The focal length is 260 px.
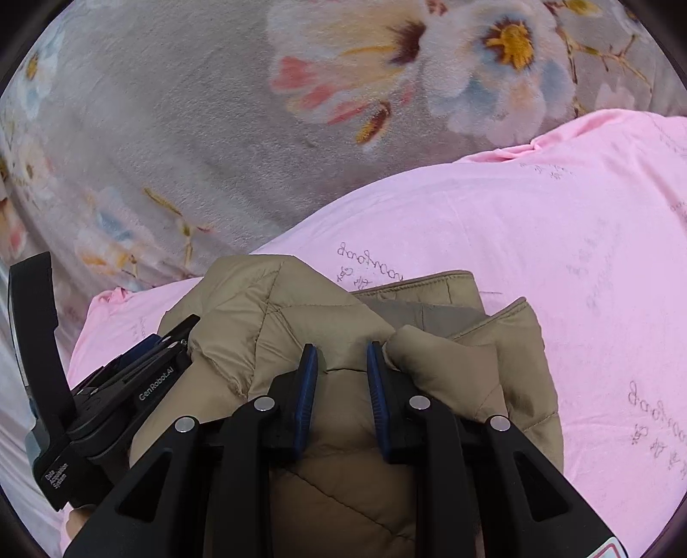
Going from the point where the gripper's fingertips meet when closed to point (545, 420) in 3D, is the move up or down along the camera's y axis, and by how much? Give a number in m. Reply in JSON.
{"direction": "down", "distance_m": 0.022}

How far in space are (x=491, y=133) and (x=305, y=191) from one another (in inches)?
9.24

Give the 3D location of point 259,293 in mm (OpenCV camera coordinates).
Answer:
(-43, 3, 130)

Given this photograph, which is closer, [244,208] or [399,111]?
[399,111]

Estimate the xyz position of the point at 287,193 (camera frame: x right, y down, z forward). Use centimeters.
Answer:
(-6.8, -11.2, 29.9)

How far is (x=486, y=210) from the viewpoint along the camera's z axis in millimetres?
189

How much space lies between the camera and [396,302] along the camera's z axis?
6.02 inches

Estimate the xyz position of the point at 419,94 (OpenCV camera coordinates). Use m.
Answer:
(0.076, -0.196, 0.211)

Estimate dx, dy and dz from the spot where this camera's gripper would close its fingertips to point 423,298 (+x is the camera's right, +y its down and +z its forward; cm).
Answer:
(4.5, -3.0, 2.2)

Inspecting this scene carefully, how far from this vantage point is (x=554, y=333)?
0.11 m

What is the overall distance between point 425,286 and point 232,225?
0.890 ft

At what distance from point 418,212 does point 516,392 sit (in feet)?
0.55

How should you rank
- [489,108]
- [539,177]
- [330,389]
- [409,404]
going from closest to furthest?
[409,404] → [330,389] → [539,177] → [489,108]

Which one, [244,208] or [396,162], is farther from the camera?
[244,208]

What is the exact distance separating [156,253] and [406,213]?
0.38 m

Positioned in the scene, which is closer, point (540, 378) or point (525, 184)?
point (540, 378)

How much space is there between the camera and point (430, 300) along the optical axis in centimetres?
14.9

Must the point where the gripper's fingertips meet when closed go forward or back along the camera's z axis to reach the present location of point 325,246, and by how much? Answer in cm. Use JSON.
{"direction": "forward", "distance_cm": 11.6}

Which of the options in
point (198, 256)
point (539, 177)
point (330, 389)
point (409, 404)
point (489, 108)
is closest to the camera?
point (409, 404)

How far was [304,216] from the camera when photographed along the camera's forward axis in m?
0.33

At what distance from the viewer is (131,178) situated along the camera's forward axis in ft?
0.79

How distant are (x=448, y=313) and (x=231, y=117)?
0.868ft

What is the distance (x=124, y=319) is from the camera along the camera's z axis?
336mm

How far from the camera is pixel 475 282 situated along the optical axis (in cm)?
15.9

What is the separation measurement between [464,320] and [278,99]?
0.818ft

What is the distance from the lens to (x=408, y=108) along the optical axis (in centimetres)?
22.5

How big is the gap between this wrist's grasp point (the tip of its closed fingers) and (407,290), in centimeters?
5.8
